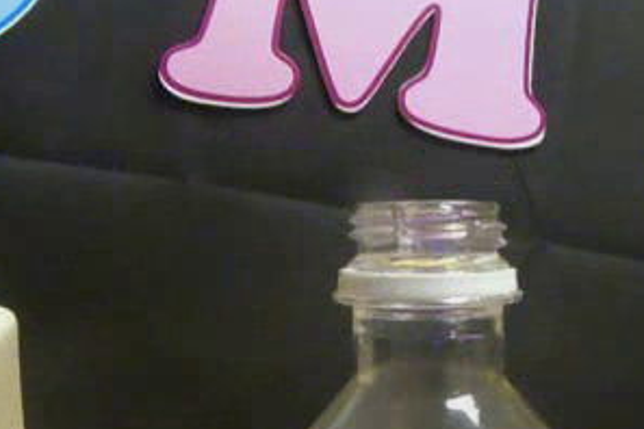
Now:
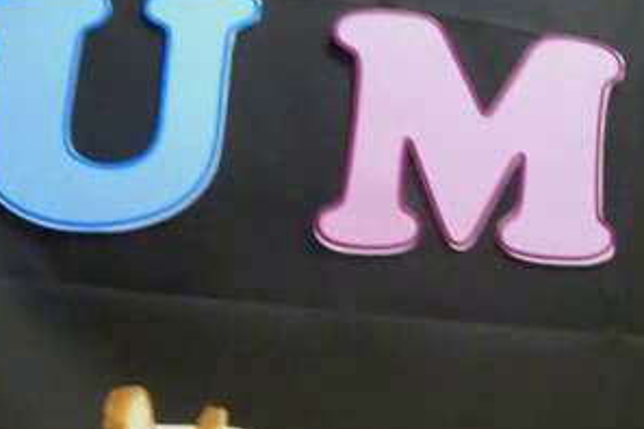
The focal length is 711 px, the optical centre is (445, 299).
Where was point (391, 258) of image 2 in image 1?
[258, 116]
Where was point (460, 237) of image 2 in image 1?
[350, 96]
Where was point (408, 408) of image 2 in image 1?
[266, 322]
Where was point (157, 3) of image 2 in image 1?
out of view
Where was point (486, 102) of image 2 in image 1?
out of view
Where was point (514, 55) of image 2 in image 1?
out of view
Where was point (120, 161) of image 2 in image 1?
out of view
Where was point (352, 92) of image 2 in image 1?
out of view
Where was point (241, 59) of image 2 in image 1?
out of view
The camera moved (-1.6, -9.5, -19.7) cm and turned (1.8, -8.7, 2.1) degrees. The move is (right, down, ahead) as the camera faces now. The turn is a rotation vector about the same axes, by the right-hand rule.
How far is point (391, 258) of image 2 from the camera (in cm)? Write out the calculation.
In image 1: (258, 116)
Lens distortion: too large to triangulate
Depth by eye ~ 75.8 cm
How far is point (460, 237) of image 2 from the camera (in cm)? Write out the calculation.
In image 1: (350, 96)
Lens distortion: too large to triangulate
Depth by eye ~ 78.1 cm
